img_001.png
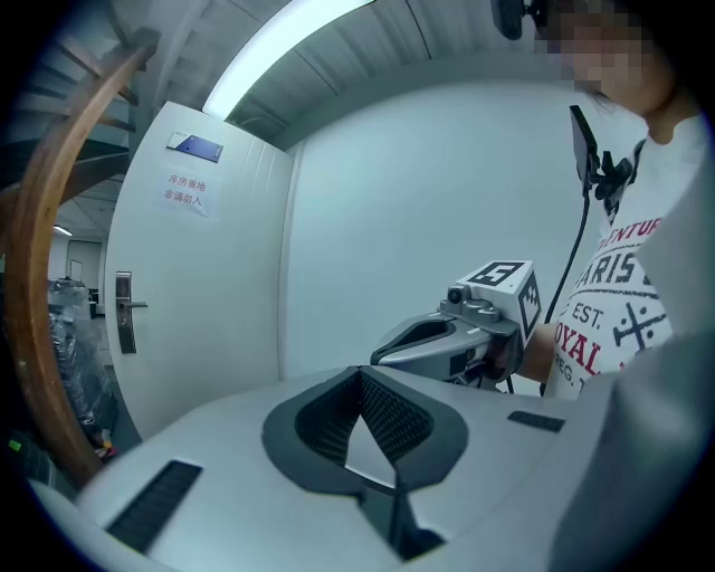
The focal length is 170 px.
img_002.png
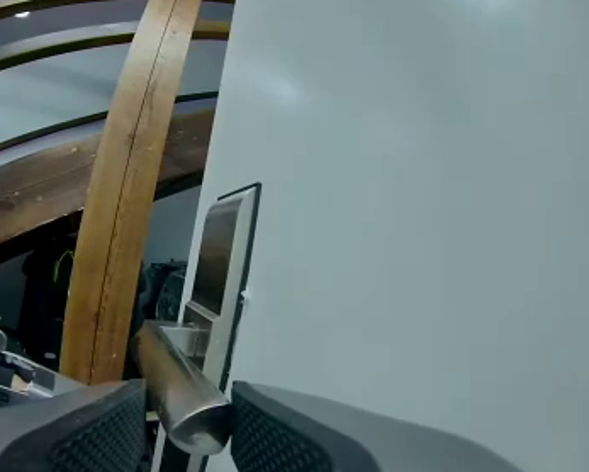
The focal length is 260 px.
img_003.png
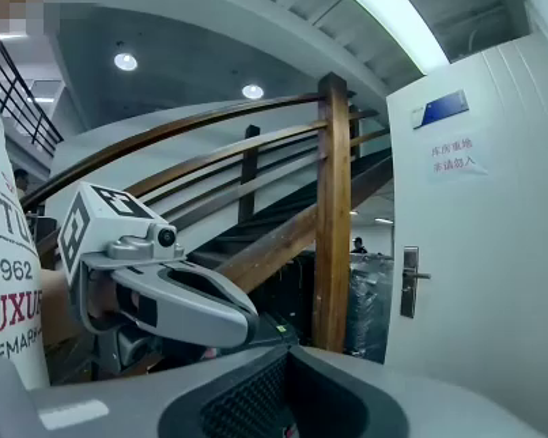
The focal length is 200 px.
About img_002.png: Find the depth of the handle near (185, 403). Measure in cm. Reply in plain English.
By my estimate, the handle near (185, 403) is 8.6 centimetres from the camera.
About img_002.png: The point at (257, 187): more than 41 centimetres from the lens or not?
no
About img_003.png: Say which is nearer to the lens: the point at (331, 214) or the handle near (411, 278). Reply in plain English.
Weighing the point at (331, 214) against the handle near (411, 278) for camera distance, the nearer is the handle near (411, 278).
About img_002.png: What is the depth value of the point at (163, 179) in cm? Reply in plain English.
The depth of the point at (163, 179) is 70.3 centimetres.
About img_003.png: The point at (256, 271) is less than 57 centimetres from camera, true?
no
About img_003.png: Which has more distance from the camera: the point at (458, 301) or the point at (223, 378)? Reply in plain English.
Given the point at (223, 378) and the point at (458, 301), the farther one from the lens is the point at (458, 301).
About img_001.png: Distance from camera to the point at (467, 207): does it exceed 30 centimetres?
yes
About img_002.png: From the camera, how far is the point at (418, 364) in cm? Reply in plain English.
The distance from the camera to the point at (418, 364) comes out to 9.0 centimetres.
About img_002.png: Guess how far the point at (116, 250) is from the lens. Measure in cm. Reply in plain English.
The point at (116, 250) appears at a camera distance of 46.9 centimetres.
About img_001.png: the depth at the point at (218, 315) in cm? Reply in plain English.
The camera is separated from the point at (218, 315) by 70.6 centimetres.
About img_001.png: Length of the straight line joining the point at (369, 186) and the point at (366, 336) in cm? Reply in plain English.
Measured in 3D, the distance from the point at (369, 186) to the point at (366, 336) is 72.2 centimetres.
